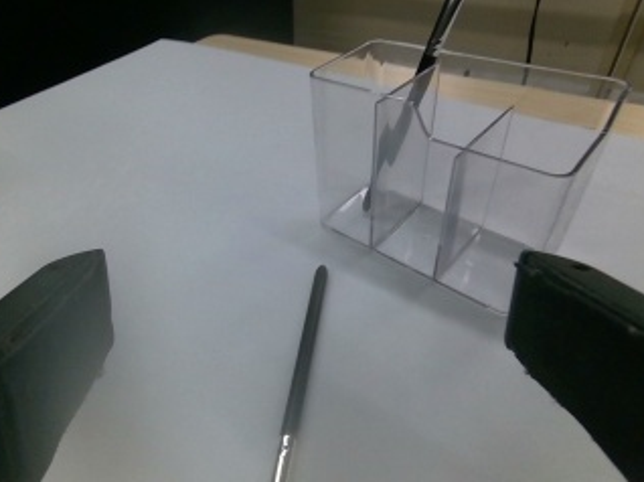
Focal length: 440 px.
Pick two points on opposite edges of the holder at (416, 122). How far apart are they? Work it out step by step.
Actual size ≈ 11.2 cm
Edge pixels: (392, 258), (480, 58)
Size in pixels = sqrt((480 - 392)^2 + (258 - 58)^2) = 219 px
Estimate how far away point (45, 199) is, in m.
0.351
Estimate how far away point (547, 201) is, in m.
0.171
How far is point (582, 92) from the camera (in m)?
0.191
